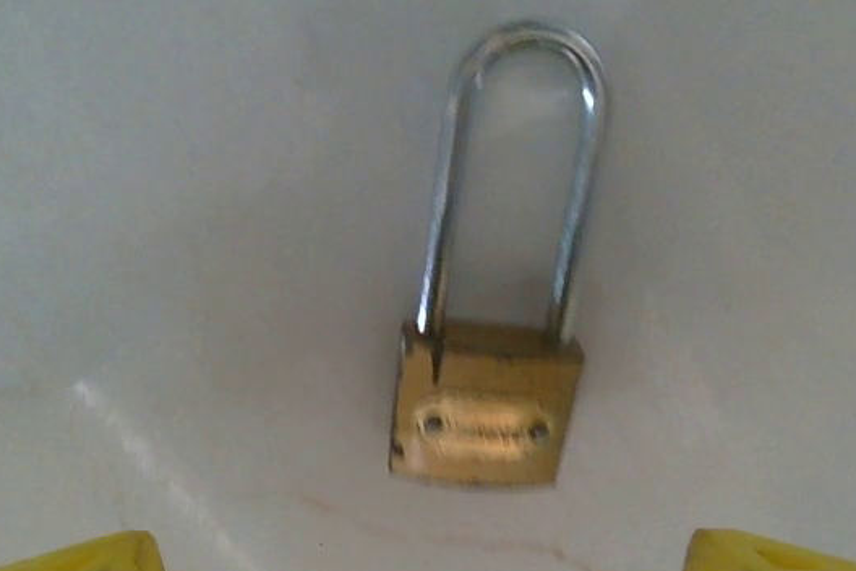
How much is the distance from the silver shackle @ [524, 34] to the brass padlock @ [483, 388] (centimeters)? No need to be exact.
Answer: approx 5 centimeters
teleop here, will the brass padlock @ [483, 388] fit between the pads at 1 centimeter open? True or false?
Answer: False.
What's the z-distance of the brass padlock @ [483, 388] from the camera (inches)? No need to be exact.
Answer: It's 4 inches away.
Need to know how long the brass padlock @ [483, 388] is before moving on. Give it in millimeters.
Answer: Approximately 74 millimeters.
